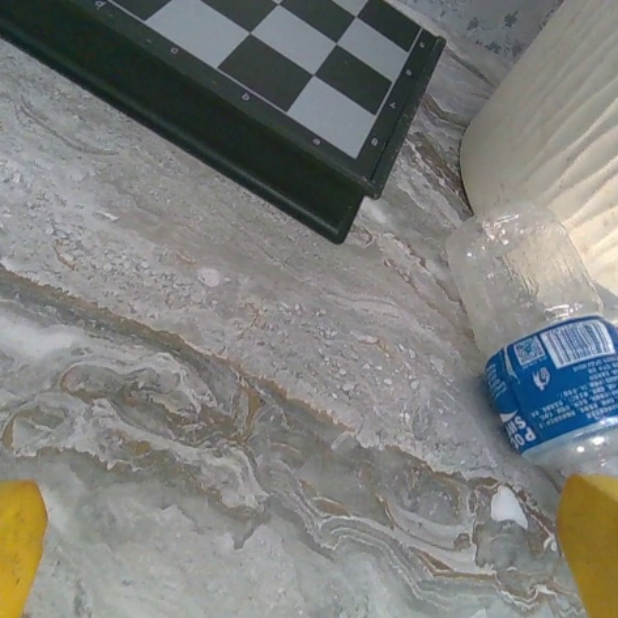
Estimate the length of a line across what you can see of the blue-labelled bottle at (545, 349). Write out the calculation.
Real size ≈ 6.0 cm
Endpoints: (486, 378), (606, 321)
Size in the image = √((606 − 486)² + (378 − 321)²) = 133 px
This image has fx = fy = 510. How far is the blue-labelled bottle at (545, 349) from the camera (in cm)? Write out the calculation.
Depth = focal length × real size ÷ size in the image = 510 × 6.0 ÷ 133 = 23.0 cm
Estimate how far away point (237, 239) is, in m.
0.255
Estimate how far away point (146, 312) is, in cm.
21.8
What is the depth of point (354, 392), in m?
0.241
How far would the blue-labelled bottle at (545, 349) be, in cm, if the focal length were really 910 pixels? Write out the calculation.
Depth = focal length × real size ÷ size in the image = 910 × 6.0 ÷ 133 = 41.1 cm
